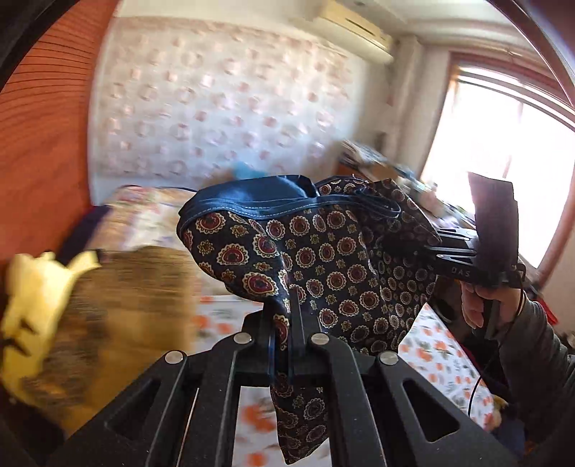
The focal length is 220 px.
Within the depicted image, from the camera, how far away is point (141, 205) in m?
0.913

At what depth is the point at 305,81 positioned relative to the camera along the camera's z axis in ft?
5.116

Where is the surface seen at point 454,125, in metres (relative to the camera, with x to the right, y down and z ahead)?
(1.529, -1.019, 1.303)

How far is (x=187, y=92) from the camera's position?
4.371ft

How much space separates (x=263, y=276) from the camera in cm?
10.2

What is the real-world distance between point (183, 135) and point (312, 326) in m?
1.886

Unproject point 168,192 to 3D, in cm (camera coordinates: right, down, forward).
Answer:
(-63.4, -26.8, 110.7)

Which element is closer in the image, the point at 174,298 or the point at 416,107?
the point at 174,298

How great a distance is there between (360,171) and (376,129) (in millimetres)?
632

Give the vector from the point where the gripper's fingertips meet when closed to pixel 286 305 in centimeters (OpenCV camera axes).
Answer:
(0.3, -0.5, -3.3)

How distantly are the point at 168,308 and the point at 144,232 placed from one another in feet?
2.211

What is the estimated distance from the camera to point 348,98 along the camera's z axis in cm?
175.2

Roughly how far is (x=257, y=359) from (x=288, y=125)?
200.2cm

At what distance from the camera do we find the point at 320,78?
5.139 feet

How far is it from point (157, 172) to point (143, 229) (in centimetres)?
110.5

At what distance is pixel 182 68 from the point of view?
1.192m

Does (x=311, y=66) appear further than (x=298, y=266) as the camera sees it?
Yes

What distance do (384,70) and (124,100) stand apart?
2488 millimetres

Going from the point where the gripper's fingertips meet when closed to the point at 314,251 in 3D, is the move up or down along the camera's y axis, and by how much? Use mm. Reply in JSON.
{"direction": "up", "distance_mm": 28}

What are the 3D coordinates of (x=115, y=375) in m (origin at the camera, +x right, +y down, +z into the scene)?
(-0.180, 0.147, 0.154)

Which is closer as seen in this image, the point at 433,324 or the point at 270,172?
the point at 433,324

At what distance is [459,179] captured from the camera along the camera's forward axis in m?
1.348

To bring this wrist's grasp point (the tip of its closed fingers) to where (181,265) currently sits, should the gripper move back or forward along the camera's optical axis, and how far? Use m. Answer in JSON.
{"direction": "forward", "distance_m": 0.167}

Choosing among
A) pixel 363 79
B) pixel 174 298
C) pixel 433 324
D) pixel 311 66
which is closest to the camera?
pixel 174 298

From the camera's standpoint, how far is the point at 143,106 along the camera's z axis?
49.46 inches

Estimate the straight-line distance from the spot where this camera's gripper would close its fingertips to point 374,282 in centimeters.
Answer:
6.7

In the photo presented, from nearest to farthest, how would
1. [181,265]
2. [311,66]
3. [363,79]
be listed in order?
1. [181,265]
2. [311,66]
3. [363,79]
